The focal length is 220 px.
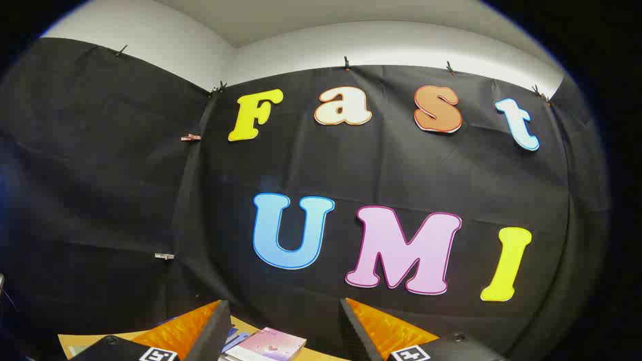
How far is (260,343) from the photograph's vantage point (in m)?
0.466

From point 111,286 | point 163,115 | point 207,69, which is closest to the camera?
point 111,286

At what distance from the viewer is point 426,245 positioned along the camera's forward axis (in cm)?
64.2

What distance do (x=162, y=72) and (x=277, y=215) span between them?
4.167 feet

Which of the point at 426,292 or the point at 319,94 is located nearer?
the point at 426,292

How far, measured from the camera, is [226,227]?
92.6cm

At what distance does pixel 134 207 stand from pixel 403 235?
1.185 meters

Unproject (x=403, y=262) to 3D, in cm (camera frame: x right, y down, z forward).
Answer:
(27.6, 29.2, 64.7)

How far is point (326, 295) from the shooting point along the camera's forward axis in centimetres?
68.6

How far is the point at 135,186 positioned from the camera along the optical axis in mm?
836

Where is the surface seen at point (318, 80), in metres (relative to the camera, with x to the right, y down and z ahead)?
(0.006, -0.577, 1.021)

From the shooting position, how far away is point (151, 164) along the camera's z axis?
0.941 meters

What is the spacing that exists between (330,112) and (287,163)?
1.026ft

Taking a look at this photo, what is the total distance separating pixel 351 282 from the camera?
67.7cm

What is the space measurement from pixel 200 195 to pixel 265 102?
2.159 ft

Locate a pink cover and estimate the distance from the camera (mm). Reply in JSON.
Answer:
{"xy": [265, 353], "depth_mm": 418}

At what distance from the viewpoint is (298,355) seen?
0.520 m

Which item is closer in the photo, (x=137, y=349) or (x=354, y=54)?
(x=137, y=349)
